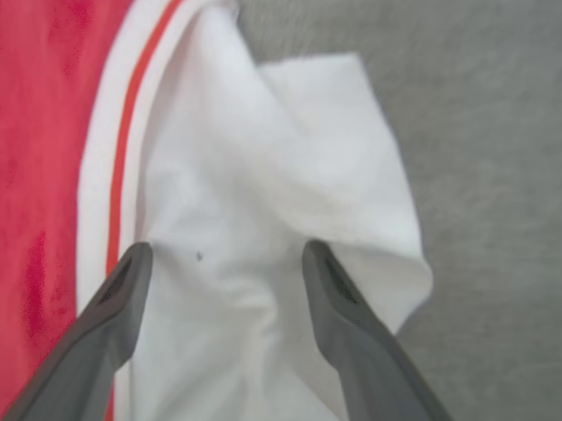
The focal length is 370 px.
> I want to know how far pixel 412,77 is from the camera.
10.2 centimeters
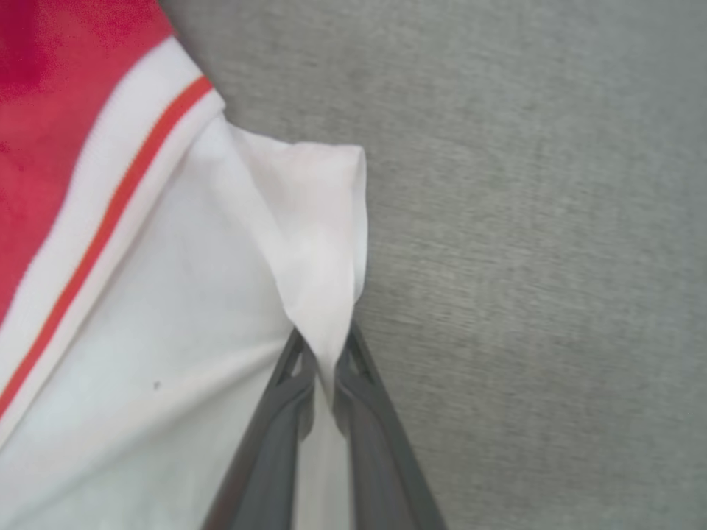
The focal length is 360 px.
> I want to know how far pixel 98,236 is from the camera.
8.6 centimeters
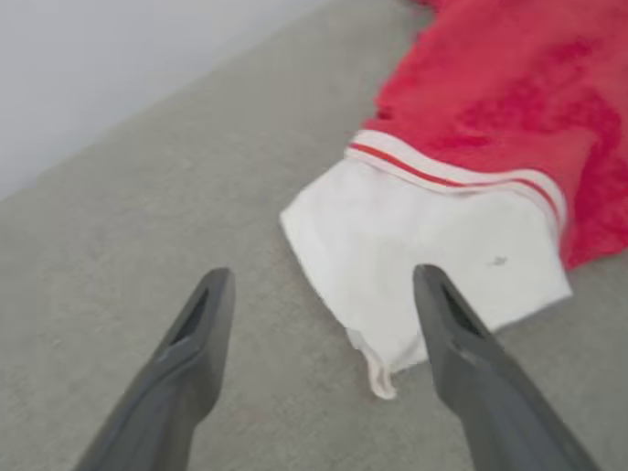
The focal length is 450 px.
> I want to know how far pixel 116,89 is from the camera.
48.8 centimeters
